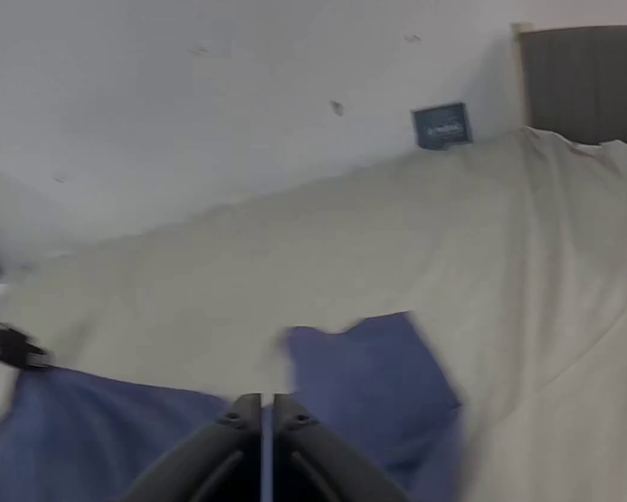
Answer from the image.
pixel <170, 178> distance from viewpoint ... 39.2 inches
pixel <544, 333> camera depth ... 11.5 inches
estimated depth of pixel <449, 28> ... 33.1 inches
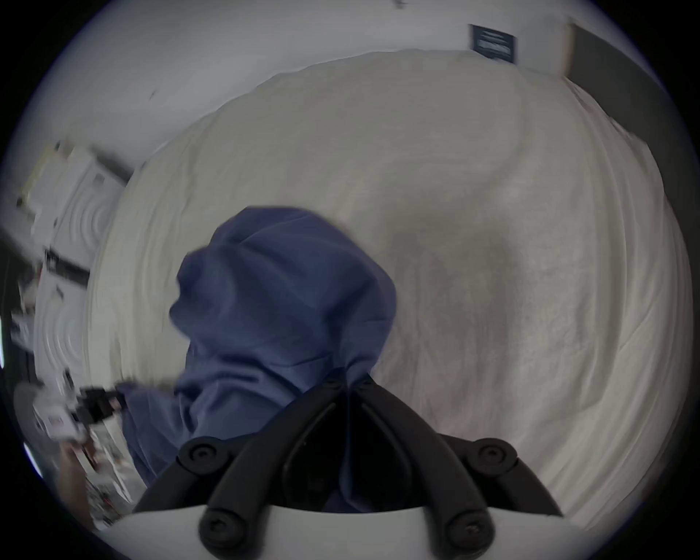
pixel <432, 110> distance from viewpoint ... 6.7 inches
pixel <246, 372> camera depth ... 5.0 inches
estimated depth of pixel <457, 360> ... 4.1 inches
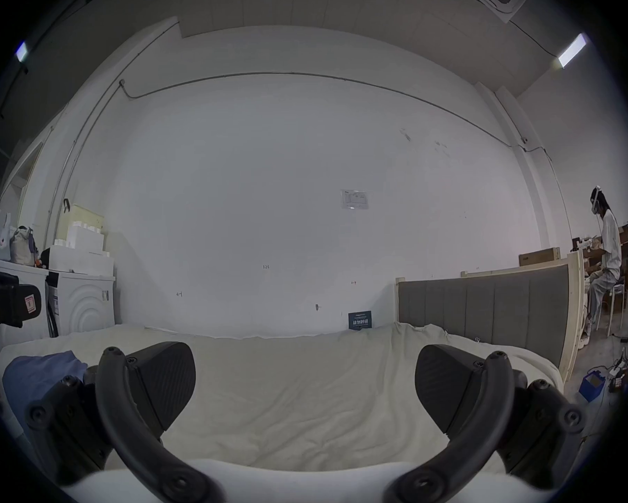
pixel <303, 207> distance from viewpoint ... 55.8 inches
pixel <338, 76> camera depth ... 69.3 inches
estimated depth of pixel <307, 420> ... 14.2 inches
